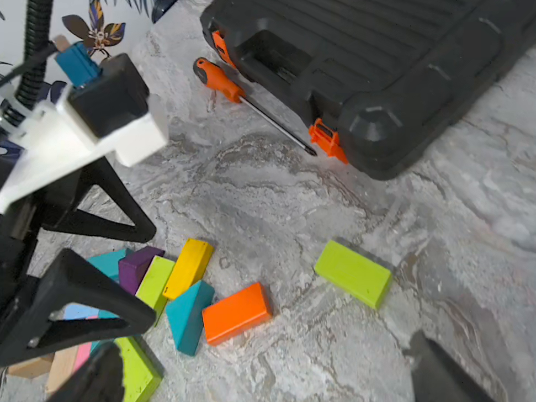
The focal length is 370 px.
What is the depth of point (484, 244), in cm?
30.5
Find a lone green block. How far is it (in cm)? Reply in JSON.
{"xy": [353, 273], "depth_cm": 31.6}
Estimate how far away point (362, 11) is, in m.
0.415
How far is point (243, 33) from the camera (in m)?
0.479
